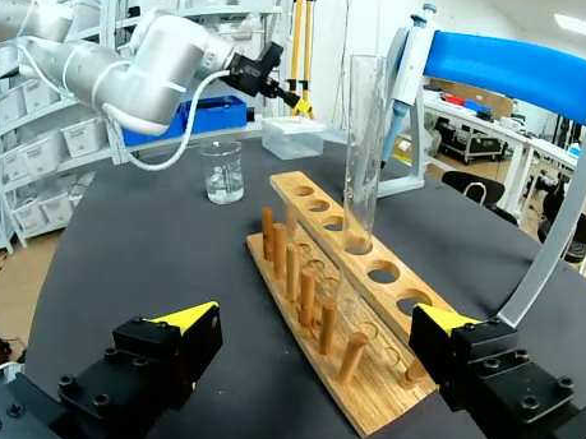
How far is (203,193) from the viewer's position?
1.436 feet

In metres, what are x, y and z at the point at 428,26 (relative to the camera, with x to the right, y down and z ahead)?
(0.156, -0.233, 0.230)

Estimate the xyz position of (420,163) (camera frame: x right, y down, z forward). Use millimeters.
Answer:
(221, -97, 425)

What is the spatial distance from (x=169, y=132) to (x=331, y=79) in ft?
5.278

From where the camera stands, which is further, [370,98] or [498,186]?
[498,186]

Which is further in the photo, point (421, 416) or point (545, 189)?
point (545, 189)

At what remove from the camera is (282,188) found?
0.258 m

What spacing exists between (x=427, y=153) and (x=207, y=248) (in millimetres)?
2800

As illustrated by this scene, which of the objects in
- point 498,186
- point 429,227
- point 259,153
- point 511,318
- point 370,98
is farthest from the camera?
point 498,186

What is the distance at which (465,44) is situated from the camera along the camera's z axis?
0.688 feet

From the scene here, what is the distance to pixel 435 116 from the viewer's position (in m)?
2.783

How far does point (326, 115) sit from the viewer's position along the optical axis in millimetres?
2526

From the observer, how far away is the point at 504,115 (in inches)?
94.50

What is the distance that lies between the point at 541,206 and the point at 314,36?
287.8cm

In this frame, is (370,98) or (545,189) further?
(545,189)

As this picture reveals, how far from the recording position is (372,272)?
0.277 m

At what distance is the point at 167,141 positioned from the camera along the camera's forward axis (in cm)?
157.3

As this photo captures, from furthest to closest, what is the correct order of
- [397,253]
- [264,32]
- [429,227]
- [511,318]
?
[264,32]
[429,227]
[397,253]
[511,318]

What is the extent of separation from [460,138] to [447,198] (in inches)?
115.70

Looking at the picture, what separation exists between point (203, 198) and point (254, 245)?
6.77 inches

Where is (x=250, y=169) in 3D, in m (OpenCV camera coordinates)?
(-0.083, -0.098, 0.518)

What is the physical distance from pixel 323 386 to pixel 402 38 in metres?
0.412

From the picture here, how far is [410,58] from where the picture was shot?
25.2cm
